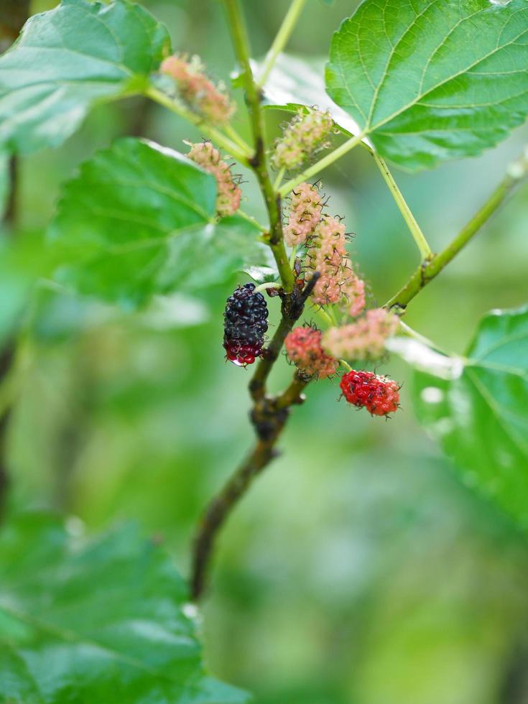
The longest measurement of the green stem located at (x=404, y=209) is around 1.3 in.
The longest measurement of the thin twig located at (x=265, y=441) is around 4.1 in.
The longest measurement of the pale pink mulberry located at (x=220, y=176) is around 0.8 in.
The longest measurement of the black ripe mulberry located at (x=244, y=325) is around 0.9 in.
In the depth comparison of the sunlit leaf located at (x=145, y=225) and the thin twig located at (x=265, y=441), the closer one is the sunlit leaf.
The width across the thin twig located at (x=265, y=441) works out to 0.2 in.
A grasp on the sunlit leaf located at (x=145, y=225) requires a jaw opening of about 1.9 in.
